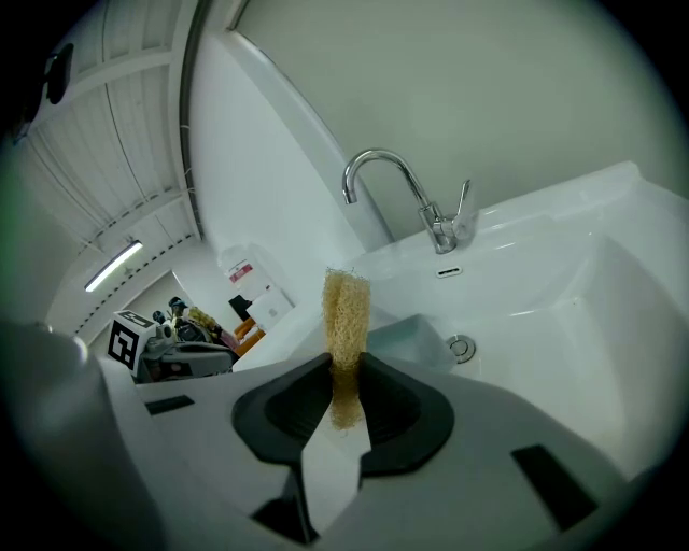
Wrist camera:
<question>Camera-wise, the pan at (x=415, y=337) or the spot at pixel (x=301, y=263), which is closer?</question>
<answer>The pan at (x=415, y=337).</answer>
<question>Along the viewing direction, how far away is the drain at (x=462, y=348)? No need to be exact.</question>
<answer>Roughly 27 cm.</answer>
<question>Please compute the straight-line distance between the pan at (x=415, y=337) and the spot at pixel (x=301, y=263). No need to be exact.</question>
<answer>Roughly 69 cm.</answer>
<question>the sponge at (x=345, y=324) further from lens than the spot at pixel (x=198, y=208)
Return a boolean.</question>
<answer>False</answer>
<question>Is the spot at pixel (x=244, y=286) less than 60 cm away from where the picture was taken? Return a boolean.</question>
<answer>False</answer>
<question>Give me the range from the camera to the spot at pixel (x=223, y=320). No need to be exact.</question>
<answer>Roughly 331 cm.</answer>
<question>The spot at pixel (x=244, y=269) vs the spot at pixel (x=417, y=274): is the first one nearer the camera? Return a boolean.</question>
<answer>False</answer>
